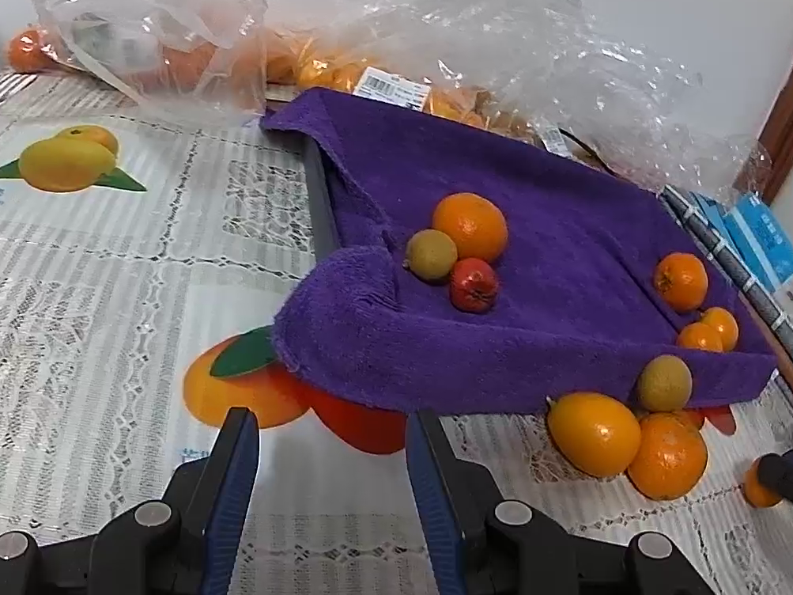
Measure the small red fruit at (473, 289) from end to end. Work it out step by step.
Real span: about 2.4 cm
Opposite edges: (473, 311), (475, 259)
Apparent span = sqrt((475 - 473)^2 + (311 - 259)^2) = 52 px
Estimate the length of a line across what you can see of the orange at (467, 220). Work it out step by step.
Real span: about 4.0 cm
Opposite edges: (446, 196), (499, 255)
Apparent span = sqrt((499 - 446)^2 + (255 - 196)^2) = 79 px
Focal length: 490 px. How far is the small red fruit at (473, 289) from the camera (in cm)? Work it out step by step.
Distance = focal length * real span / apparent span = 490 * 2.4 / 52 = 22.6 cm
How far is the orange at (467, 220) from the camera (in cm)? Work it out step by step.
Distance = focal length * real span / apparent span = 490 * 4.0 / 79 = 24.8 cm
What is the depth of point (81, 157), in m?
0.235
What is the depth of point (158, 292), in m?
0.187
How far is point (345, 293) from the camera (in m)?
0.159
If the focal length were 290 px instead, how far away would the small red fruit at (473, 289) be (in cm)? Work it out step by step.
Distance = focal length * real span / apparent span = 290 * 2.4 / 52 = 13.4 cm
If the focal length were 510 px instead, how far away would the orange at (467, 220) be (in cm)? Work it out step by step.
Distance = focal length * real span / apparent span = 510 * 4.0 / 79 = 25.8 cm
